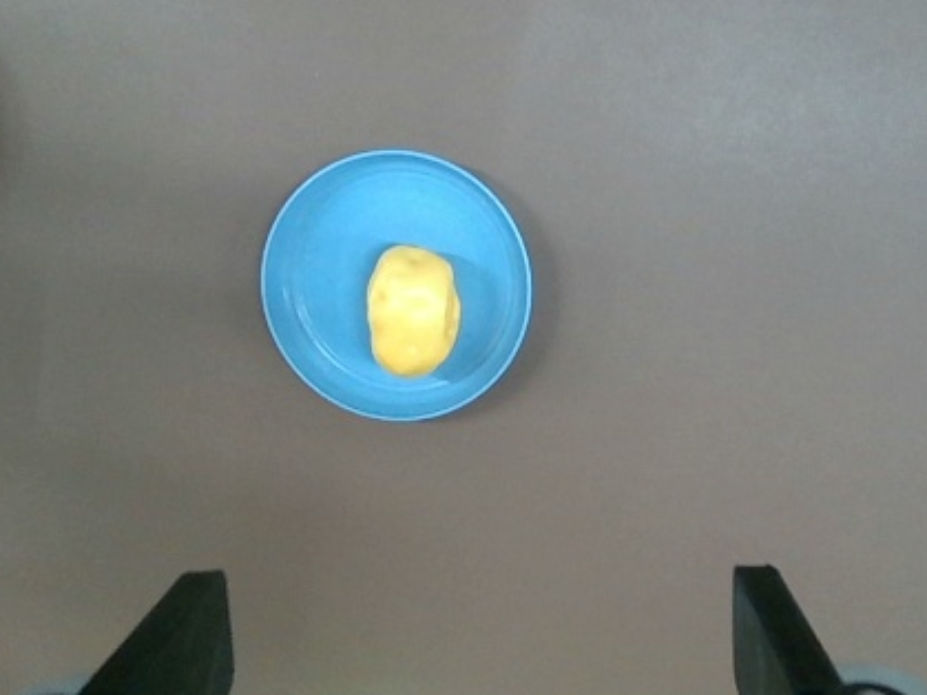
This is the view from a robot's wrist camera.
[request] Looking at the gripper, is the yellow potato off to its left or its right?
[A] left
[B] right
[reply] [A] left
[request] Would the yellow potato remain out ahead of the end effector after it moves 20 cm forward?
[A] No
[B] Yes
[reply] [B] Yes
